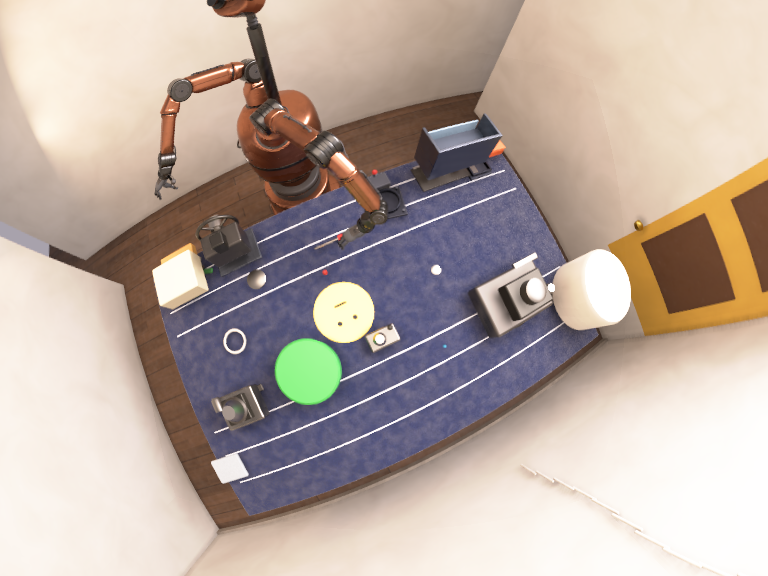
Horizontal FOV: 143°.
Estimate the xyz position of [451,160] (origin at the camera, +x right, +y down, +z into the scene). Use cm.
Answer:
(29.0, -54.8, 122.7)

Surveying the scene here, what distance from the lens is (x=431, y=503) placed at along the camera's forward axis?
4.264 ft

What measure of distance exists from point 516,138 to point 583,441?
2.26 metres

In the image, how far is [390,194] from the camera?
1.42 m

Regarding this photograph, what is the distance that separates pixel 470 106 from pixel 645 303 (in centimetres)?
229.5

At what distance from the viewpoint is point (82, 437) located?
3.131ft

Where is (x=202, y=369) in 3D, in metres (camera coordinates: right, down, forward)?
(-0.826, 0.371, 1.203)

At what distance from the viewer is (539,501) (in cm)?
91.8

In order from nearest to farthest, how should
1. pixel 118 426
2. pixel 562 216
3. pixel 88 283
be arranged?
pixel 118 426, pixel 88 283, pixel 562 216

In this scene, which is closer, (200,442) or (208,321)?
(208,321)

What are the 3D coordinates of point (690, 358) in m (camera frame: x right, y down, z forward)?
(1.651, 0.380, 1.041)

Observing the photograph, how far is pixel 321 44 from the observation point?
148.3cm

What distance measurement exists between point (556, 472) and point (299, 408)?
116.9 cm

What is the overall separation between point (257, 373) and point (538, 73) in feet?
8.28

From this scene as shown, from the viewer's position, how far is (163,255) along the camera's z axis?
6.656 ft

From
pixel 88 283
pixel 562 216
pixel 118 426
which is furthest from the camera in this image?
pixel 562 216

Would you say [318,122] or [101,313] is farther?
[101,313]

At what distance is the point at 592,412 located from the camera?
1.31 metres

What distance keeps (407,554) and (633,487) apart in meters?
0.92

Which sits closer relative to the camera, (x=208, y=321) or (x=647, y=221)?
(x=208, y=321)

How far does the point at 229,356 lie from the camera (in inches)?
48.34

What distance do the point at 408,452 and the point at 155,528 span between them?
1.66 metres

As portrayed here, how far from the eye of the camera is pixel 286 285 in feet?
4.30
